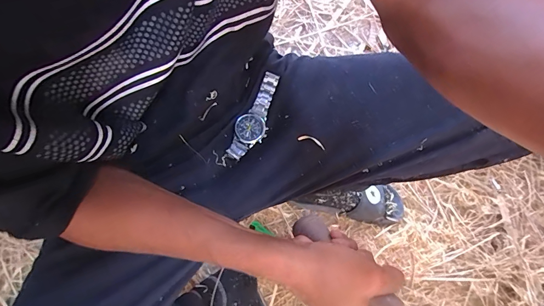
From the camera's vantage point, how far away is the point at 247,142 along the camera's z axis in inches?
16.81

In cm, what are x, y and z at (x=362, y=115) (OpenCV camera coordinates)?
(10.2, -4.2, 38.9)

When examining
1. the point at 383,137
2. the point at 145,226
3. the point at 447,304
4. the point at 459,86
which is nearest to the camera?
the point at 459,86

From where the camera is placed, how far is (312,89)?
421 millimetres

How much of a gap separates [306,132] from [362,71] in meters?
0.10

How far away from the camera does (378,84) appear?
389 mm

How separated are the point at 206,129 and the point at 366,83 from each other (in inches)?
7.51

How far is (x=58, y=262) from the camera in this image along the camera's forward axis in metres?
0.39

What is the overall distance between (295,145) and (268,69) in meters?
0.11

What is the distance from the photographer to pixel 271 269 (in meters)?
0.28

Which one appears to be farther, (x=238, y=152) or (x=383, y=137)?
(x=238, y=152)

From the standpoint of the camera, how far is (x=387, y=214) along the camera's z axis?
0.73 metres

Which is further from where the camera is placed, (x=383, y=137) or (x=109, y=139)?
(x=383, y=137)

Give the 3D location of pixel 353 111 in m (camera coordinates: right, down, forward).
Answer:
(0.093, -0.048, 0.392)

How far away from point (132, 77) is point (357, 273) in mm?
258

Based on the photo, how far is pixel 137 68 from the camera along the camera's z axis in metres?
0.31

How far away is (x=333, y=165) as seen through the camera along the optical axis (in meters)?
0.39

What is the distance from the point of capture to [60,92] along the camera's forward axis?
276 millimetres

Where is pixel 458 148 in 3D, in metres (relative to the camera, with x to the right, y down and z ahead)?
(0.197, -0.004, 0.364)

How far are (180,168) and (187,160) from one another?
1.3 cm

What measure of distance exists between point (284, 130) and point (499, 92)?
0.27m

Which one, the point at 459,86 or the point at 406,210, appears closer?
the point at 459,86

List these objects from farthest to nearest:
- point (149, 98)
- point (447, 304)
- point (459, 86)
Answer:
point (447, 304) > point (149, 98) > point (459, 86)
